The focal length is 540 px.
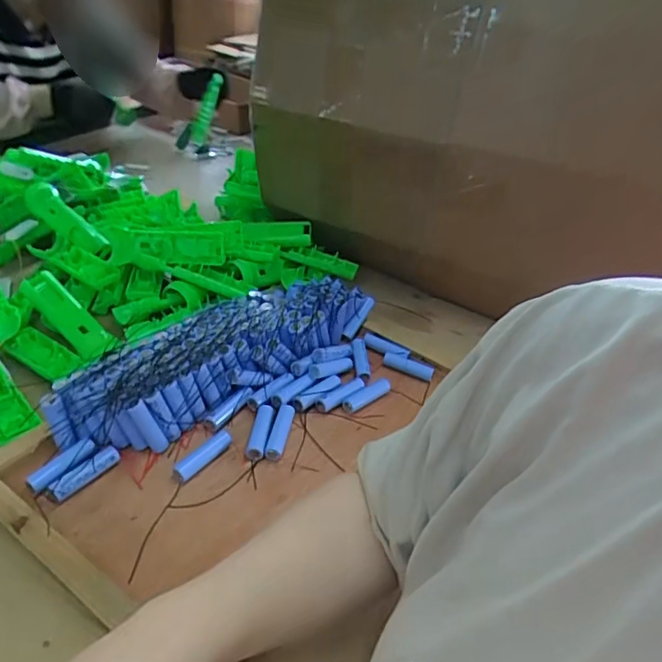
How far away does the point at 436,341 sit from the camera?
78.2cm

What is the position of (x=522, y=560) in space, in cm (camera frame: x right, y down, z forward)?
(8.2, 9.8, 23.0)

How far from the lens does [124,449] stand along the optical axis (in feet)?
1.777

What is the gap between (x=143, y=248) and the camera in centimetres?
71.4

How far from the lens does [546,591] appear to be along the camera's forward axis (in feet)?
0.698

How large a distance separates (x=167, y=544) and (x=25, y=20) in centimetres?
119.9

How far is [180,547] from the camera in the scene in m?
0.469

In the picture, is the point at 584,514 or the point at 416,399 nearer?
the point at 584,514

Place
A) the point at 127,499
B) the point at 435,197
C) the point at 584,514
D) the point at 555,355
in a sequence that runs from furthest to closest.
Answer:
the point at 435,197 > the point at 127,499 > the point at 555,355 > the point at 584,514

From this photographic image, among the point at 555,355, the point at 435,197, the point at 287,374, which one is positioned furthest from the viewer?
the point at 435,197

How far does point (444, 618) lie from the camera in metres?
0.261

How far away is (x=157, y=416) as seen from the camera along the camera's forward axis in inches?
20.85

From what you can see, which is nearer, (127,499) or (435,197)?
(127,499)

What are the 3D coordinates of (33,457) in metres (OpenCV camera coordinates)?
(-0.282, 0.120, 0.512)

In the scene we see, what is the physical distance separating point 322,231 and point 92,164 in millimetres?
444

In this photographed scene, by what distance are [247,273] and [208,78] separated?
0.600 metres

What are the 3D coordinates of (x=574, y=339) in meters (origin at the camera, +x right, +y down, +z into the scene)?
(0.115, 0.004, 0.255)

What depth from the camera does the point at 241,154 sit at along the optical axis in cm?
105.6

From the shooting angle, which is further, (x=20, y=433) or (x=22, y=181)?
(x=22, y=181)

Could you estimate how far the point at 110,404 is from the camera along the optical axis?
20.14 inches

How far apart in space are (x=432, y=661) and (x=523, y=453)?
107 mm

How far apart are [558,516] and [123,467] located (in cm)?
43.3

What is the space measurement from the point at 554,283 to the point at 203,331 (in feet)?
1.727
